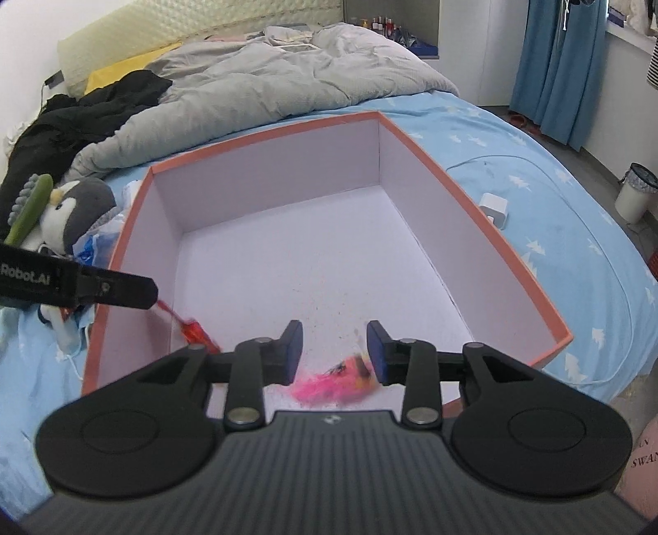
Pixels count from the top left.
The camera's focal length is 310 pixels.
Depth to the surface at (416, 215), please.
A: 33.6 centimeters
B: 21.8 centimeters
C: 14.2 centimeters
A: 33.6 centimeters
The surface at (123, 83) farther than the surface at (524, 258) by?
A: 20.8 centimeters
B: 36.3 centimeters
B: 36.3 centimeters
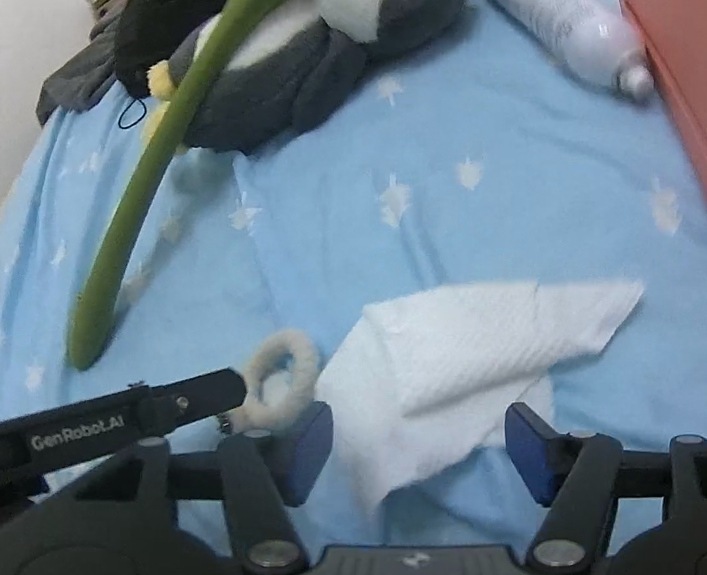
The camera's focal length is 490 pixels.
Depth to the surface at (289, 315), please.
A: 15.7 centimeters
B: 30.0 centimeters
B: 30.0 centimeters
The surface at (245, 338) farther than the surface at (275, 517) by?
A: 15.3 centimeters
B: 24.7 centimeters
B: 24.7 centimeters
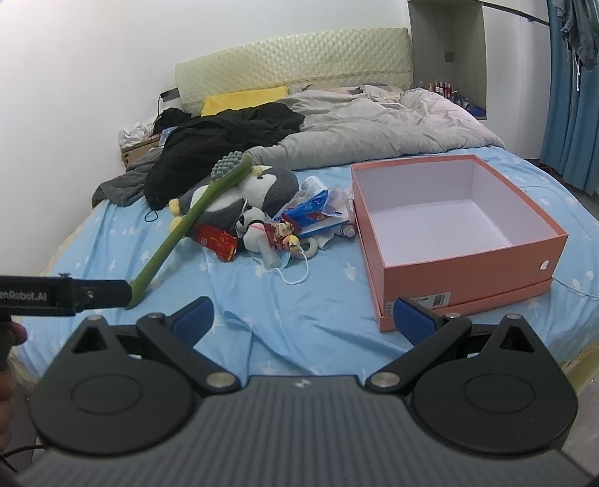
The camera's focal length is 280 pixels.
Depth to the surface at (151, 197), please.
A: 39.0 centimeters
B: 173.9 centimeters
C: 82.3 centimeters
C: 82.3 centimeters
